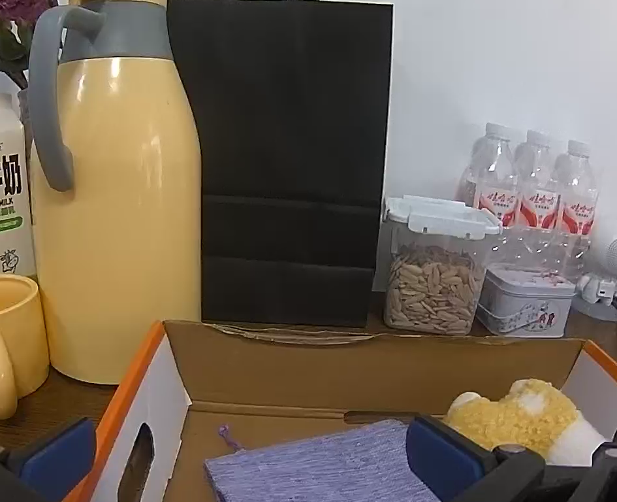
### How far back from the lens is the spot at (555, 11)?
0.545 meters

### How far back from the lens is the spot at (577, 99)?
0.580 meters

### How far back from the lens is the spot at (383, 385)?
0.336 meters

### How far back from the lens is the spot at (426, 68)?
0.560 meters

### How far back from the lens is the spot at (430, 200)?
0.555 meters

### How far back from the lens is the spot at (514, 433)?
0.259 meters

